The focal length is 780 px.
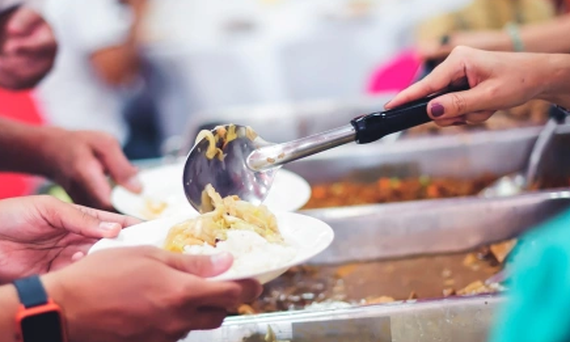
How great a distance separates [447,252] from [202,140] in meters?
1.00

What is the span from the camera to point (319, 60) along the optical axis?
539 cm

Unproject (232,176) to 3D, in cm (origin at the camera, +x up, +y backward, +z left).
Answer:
(-1, -209, 14)

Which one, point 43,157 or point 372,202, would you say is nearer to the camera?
point 43,157

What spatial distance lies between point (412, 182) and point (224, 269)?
74.7 inches

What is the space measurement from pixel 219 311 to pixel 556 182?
2.07 metres

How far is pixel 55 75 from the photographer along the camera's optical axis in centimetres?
503

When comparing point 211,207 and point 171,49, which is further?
point 171,49

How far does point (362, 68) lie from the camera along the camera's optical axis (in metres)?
5.40

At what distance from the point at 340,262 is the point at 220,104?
2.89m

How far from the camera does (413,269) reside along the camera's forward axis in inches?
101

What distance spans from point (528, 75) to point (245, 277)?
97 cm

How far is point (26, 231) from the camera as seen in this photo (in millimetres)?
1727

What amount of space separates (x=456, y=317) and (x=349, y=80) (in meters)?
3.70

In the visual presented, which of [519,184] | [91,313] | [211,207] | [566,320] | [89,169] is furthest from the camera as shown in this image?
[519,184]

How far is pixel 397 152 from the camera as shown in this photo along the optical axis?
10.9 feet

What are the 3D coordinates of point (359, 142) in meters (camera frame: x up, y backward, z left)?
(0.07, -1.96, -0.18)

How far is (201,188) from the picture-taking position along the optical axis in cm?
204

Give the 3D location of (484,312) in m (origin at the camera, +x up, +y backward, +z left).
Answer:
(-0.33, -1.84, -0.46)

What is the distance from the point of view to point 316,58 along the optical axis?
17.6 feet

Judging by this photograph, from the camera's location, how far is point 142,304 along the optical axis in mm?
1347

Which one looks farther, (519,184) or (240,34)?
(240,34)

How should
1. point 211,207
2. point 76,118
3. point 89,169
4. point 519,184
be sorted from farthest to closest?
point 76,118
point 519,184
point 89,169
point 211,207
